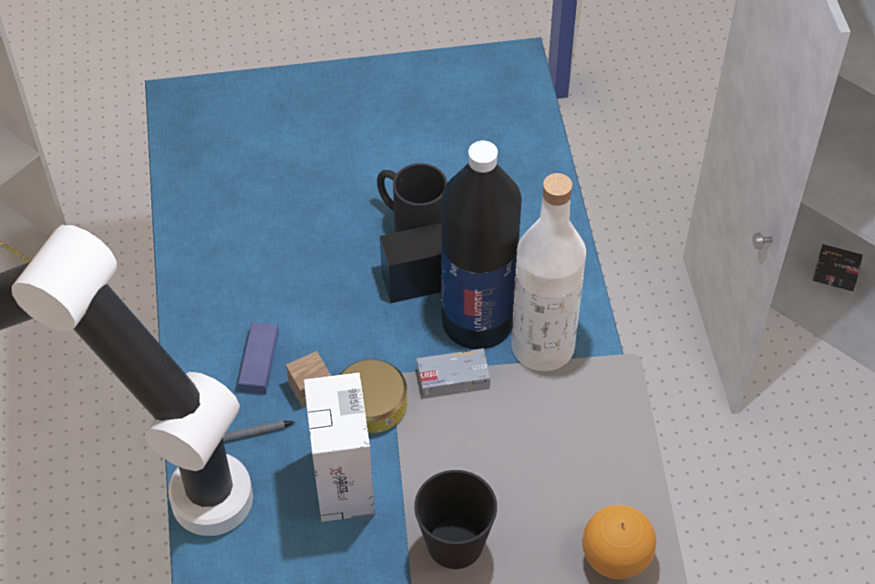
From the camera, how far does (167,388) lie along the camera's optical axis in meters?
1.569

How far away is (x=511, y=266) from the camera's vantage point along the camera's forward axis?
5.842 ft

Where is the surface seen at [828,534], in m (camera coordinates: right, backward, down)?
(0.672, -2.702, 0.416)

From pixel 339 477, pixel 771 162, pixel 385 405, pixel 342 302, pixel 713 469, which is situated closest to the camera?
pixel 339 477

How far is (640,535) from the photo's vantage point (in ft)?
5.456

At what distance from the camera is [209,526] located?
1.721 meters

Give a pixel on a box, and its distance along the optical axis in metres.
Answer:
(453,372), 1.839 metres

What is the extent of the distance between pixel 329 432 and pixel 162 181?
0.550 m

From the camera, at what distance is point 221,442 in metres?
1.656

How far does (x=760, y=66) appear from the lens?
2.412 m

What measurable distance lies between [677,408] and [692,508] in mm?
204

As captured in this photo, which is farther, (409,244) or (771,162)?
(771,162)

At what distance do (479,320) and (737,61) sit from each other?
2.982 ft

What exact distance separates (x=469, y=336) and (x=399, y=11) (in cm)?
172.0

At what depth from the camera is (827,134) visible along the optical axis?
9.170 feet

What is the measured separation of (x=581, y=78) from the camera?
10.917 feet

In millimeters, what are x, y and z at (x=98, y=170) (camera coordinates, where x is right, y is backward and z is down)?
(-686, -3183, -247)
